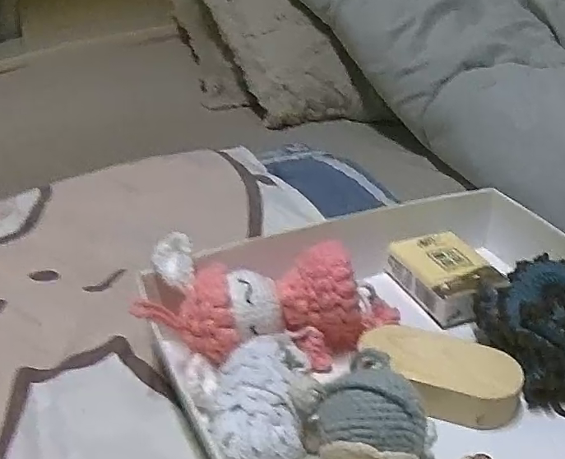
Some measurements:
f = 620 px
Between the wooden oval box seen at (442, 375) and the yellow carton seen at (442, 272), the one more in the foreground is the wooden oval box.
Between the dark crochet pouch seen at (540, 326) and point (540, 206), the one more in the foreground is the dark crochet pouch seen at (540, 326).
Between point (249, 317) and the pale crochet ball seen at (252, 424), the one more in the foreground is the pale crochet ball seen at (252, 424).
Between the fuzzy pillow seen at (265, 38) and the grey crochet mouse seen at (372, 416), the one more in the foreground is the grey crochet mouse.
Between the pink crochet doll seen at (257, 301) and point (430, 312), the one more in the foreground is the pink crochet doll seen at (257, 301).
Between point (85, 93) and point (467, 442), the one more in the foreground is point (467, 442).
From the viewpoint of this photo, point (506, 132) is 53 centimetres away.
In this image, the depth of point (503, 281) is roughly 33 centimetres.
